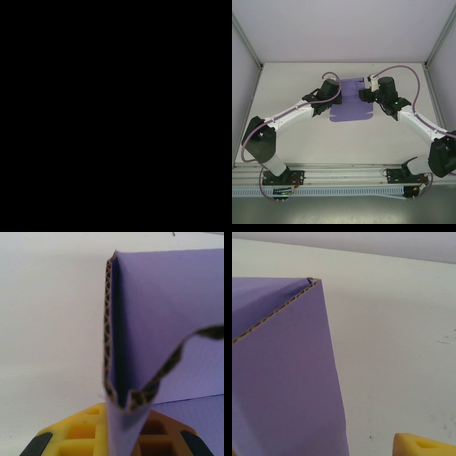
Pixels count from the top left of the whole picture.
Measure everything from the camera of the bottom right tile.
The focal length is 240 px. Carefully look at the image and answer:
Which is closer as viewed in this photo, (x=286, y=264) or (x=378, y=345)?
(x=378, y=345)

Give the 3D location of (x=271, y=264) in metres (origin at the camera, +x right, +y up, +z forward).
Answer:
(-0.149, 0.165, 0.487)

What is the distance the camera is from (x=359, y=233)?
441mm

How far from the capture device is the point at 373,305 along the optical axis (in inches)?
15.65

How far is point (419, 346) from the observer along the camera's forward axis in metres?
0.346

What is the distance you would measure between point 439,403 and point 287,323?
27.5cm

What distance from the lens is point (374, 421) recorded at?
292 mm

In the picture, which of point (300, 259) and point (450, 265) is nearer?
point (450, 265)

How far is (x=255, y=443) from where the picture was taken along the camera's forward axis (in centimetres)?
5.9

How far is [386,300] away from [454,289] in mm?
107

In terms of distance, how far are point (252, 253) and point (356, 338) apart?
32.9 cm

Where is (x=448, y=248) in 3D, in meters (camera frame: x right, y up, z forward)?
(0.165, 0.151, 0.406)

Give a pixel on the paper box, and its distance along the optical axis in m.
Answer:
[273,369], 0.064 m

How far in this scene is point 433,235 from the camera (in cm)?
39.5

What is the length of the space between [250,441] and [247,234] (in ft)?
1.997

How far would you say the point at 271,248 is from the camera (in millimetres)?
517

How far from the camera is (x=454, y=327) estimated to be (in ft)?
1.176

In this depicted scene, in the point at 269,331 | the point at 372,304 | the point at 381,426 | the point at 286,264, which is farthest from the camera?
the point at 286,264
